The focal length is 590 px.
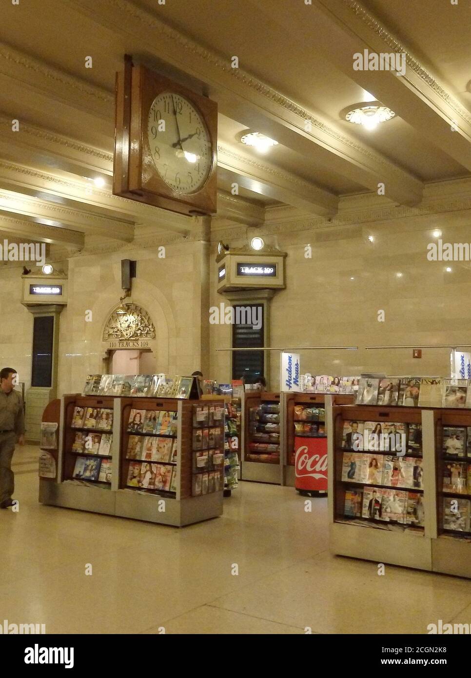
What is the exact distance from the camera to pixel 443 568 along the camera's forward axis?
191 inches

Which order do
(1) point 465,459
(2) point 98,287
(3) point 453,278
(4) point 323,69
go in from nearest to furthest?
(1) point 465,459 < (4) point 323,69 < (3) point 453,278 < (2) point 98,287

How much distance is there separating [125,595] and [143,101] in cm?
390

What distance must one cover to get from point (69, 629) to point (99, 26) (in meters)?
4.92

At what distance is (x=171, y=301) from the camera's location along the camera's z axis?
12.5 metres

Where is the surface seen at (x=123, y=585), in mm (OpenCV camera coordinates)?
(-867, 1910, 4539)

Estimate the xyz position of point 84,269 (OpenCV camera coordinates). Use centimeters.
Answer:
(-362, -165, 1402)

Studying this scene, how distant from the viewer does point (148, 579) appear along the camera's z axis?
4.70 meters

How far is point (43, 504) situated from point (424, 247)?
724 cm

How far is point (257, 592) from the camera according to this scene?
4.41 m

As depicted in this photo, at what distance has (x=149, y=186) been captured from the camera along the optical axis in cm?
464

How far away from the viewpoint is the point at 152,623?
384cm

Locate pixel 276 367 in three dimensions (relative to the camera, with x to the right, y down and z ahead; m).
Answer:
(0.81, 0.56, 11.49)

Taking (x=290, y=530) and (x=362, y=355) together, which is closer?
(x=290, y=530)

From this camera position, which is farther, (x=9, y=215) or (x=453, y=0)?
(x=9, y=215)

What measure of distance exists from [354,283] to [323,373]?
176cm

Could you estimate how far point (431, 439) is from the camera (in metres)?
4.98

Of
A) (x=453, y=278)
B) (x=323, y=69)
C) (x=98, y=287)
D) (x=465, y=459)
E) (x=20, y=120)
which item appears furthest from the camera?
(x=98, y=287)

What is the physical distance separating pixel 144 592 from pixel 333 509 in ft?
6.30

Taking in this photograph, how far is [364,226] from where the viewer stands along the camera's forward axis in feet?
35.0

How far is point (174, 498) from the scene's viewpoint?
6.44 m

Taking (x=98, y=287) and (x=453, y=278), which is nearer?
(x=453, y=278)

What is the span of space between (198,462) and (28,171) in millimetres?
5442
